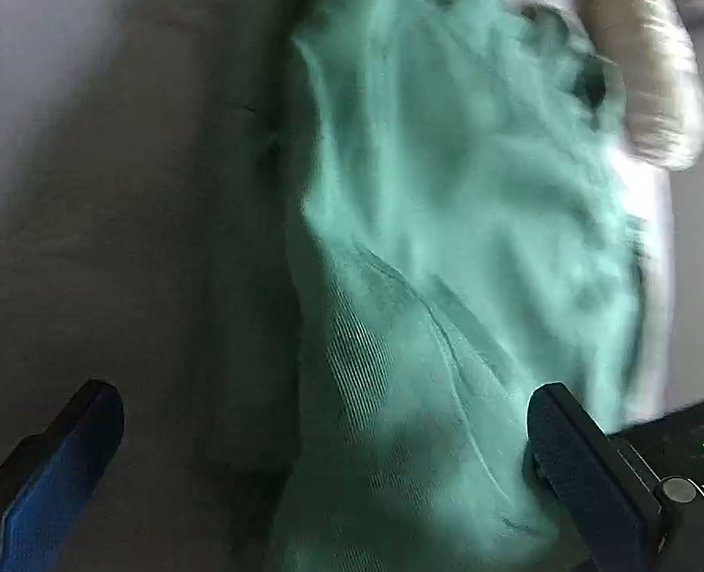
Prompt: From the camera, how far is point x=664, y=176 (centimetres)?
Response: 75.5

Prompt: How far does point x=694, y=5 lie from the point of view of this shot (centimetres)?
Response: 112.0

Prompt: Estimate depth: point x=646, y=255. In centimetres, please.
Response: 51.5

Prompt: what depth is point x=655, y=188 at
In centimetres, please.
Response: 64.0

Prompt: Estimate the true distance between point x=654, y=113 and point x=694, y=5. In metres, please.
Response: 1.157

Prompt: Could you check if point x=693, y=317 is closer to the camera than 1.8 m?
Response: Yes.

